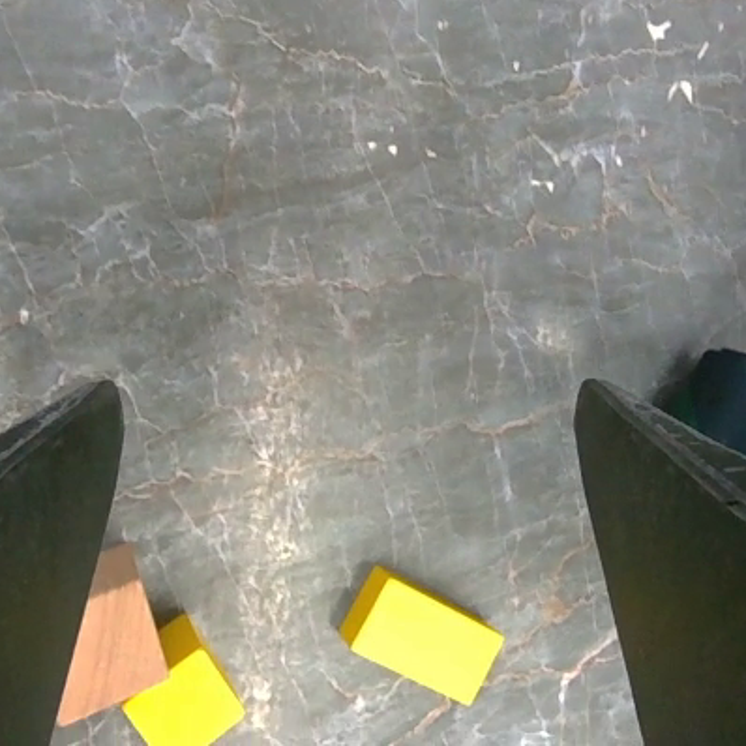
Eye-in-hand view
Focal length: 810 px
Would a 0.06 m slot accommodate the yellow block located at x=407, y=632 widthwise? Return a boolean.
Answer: true
